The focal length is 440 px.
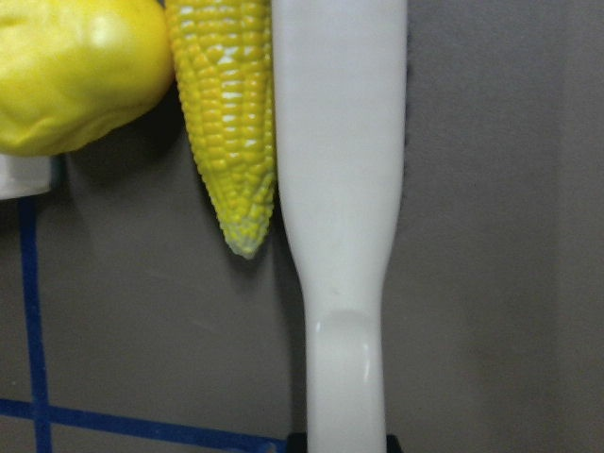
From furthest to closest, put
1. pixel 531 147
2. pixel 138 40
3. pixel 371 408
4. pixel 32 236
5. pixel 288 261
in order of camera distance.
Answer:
pixel 32 236, pixel 288 261, pixel 531 147, pixel 138 40, pixel 371 408

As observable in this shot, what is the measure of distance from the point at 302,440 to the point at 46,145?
0.136 meters

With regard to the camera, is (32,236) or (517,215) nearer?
(517,215)

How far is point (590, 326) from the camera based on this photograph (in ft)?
0.575

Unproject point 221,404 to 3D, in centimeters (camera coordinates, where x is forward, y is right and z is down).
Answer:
(21.3, -4.0, 8.7)

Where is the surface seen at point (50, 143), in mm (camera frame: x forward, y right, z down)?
(159, -92, -30)

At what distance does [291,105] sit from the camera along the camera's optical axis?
12.5 cm

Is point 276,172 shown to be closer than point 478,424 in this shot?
Yes

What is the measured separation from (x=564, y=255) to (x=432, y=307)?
0.056 meters

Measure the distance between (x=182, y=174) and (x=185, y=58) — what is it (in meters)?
0.063

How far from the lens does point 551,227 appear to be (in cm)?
17.3

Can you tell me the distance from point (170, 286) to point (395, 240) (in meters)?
0.108

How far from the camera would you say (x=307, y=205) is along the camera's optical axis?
0.413 ft

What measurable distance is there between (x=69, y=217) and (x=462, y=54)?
0.632ft

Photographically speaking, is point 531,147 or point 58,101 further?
point 531,147

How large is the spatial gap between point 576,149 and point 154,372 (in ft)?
0.696

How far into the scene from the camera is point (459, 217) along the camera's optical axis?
179mm

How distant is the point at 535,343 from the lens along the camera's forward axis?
180 millimetres

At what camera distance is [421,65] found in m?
0.174

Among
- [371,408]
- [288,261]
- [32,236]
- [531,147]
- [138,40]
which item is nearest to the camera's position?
[371,408]

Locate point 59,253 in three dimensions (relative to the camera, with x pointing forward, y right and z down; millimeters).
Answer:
(217, -121, 14)

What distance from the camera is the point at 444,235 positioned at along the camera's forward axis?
18.1 centimetres

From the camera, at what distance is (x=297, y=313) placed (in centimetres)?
19.9
